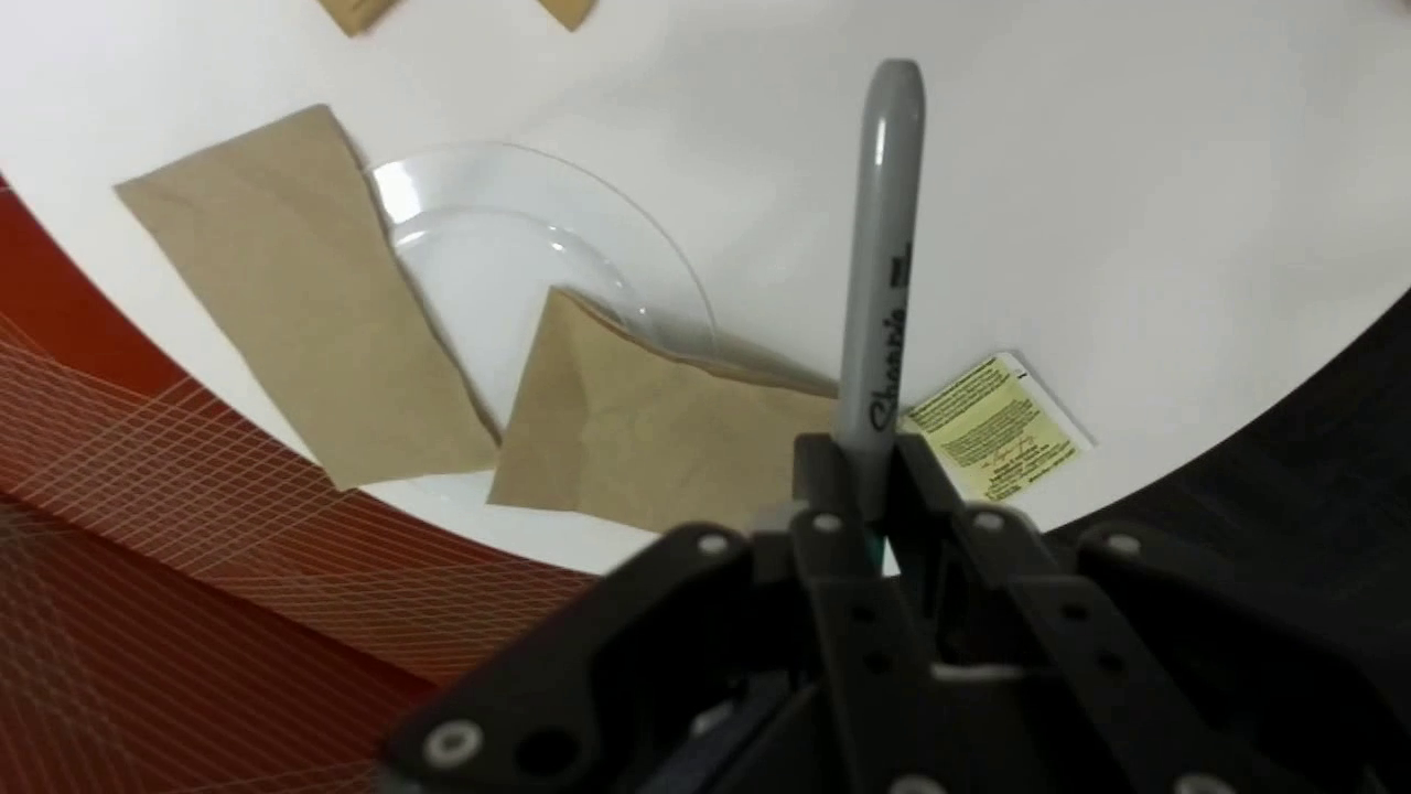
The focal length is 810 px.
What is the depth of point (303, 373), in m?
0.366
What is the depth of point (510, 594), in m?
0.798
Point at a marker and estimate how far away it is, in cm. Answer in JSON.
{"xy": [886, 221], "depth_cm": 14.0}
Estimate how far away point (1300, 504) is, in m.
1.226
